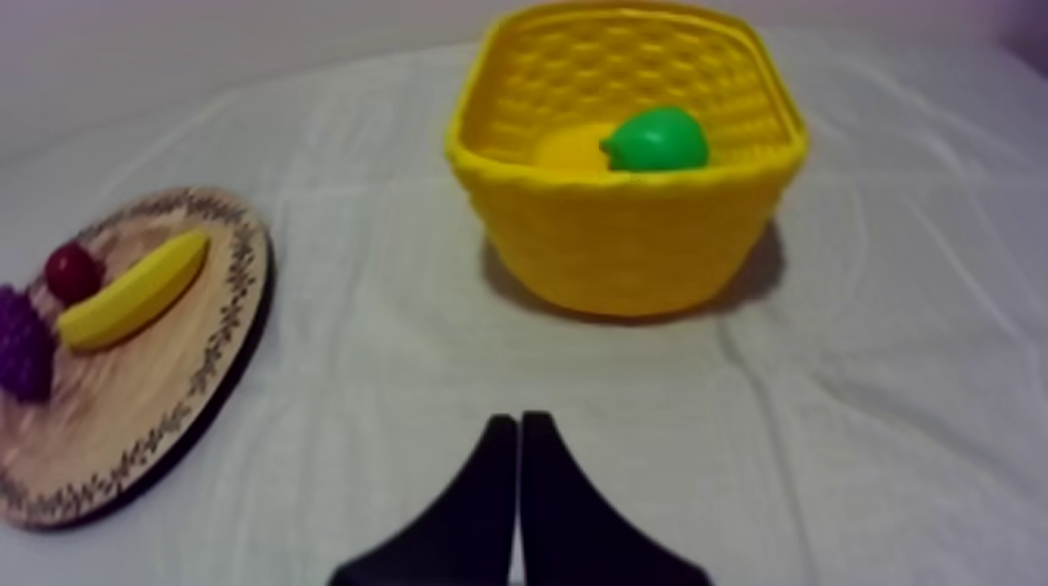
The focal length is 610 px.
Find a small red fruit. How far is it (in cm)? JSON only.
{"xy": [72, 270], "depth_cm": 36.4}
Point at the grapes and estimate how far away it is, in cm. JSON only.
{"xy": [19, 346], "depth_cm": 31.2}
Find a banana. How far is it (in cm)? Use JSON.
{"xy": [133, 290], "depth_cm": 34.3}
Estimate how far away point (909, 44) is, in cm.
55.5
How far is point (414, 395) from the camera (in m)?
0.313
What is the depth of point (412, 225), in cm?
40.2
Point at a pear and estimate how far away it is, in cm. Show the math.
Position in the image: (655, 139)
Opposite edges: (607, 138), (704, 138)
Size in the image = 704 - 607 = 97 px
Real size ≈ 6.2 cm
Distance from the camera = focal length · real size / size in the image = 610 · 6.2 / 97 = 39.0 cm
